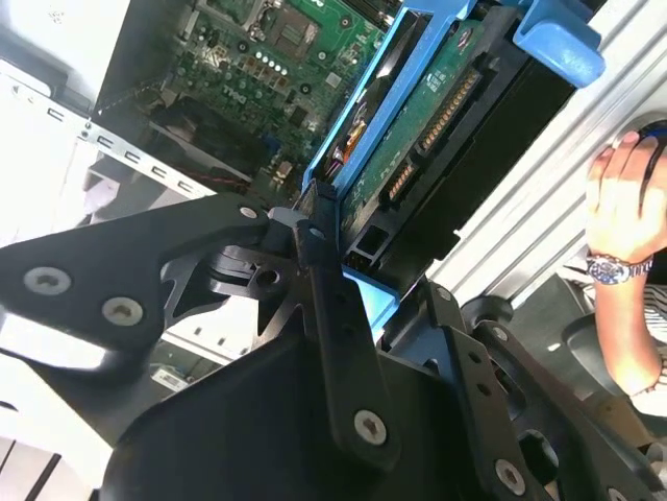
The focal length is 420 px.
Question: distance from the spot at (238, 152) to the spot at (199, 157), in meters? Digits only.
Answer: 0.043

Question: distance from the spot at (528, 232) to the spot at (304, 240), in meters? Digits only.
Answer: 0.501

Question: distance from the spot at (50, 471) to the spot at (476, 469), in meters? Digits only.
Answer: 1.401

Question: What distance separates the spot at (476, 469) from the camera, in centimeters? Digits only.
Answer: 6.7

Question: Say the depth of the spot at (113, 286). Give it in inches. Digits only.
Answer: 2.8

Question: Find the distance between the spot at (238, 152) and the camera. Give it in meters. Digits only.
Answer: 0.364

